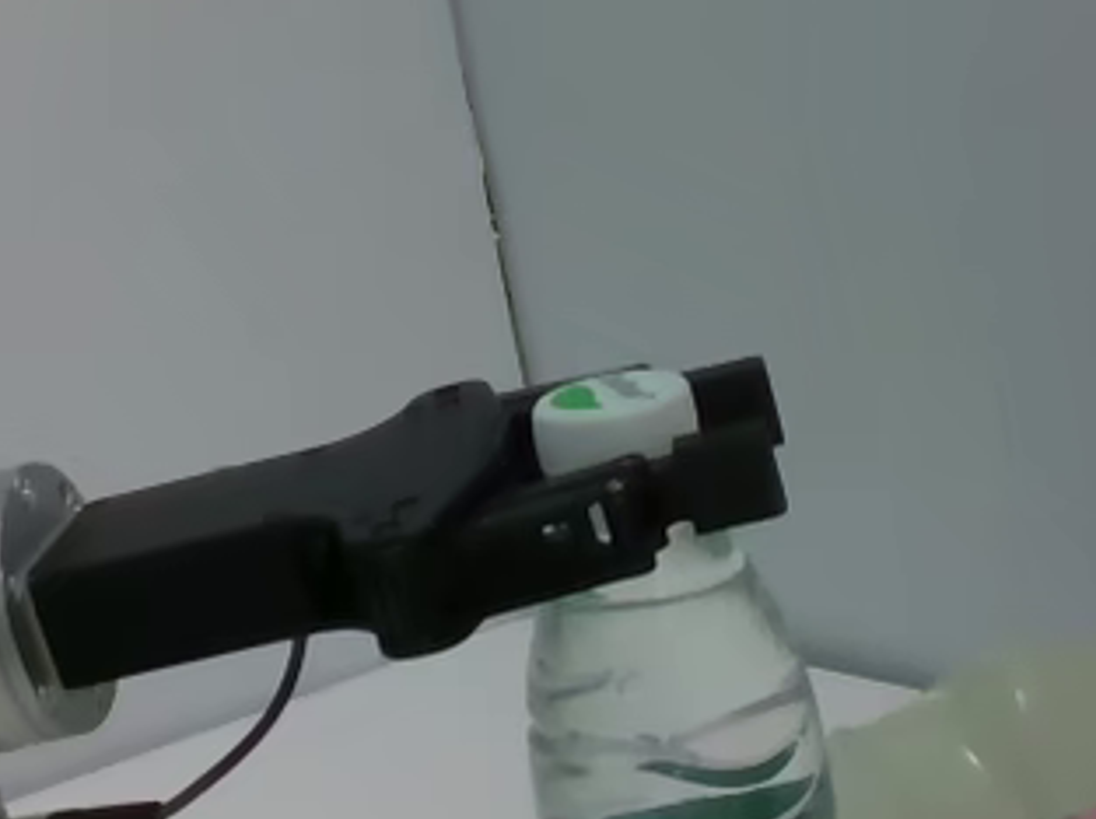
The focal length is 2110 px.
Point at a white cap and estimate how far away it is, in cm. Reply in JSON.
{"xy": [590, 421], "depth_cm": 42.4}
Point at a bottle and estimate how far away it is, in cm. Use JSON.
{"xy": [674, 719], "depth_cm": 41.8}
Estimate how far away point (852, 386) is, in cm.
77.3
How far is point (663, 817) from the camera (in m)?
0.42
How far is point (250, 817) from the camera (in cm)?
77.2
